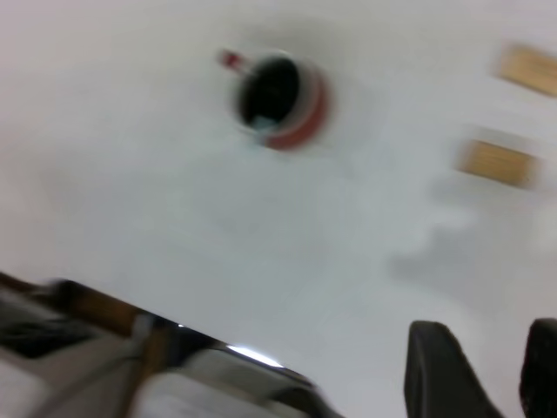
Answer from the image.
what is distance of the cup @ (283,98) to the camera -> 20.3 inches
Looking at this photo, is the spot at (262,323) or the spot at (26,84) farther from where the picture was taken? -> the spot at (26,84)
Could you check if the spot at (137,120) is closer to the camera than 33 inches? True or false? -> true
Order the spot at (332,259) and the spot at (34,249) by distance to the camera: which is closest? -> the spot at (332,259)
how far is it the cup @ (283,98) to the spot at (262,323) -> 9.6 inches
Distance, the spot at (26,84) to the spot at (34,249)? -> 8.2 inches
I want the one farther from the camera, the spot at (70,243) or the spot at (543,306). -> the spot at (70,243)
